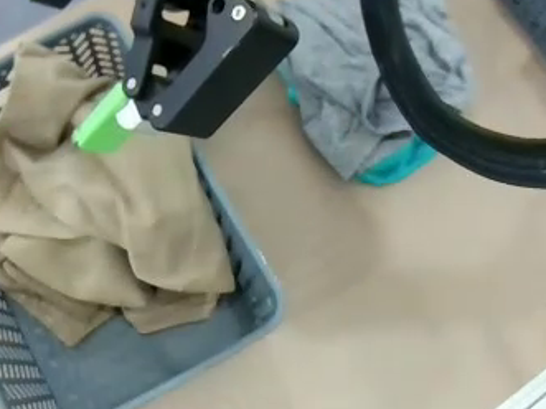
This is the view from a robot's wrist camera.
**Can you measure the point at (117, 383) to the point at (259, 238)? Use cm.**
18.8 cm

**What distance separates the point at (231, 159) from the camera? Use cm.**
58.3 cm

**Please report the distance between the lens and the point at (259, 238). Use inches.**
22.2 in

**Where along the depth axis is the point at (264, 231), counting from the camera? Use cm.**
56.6 cm

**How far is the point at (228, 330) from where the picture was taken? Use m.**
0.531 m

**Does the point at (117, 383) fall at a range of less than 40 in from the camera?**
yes

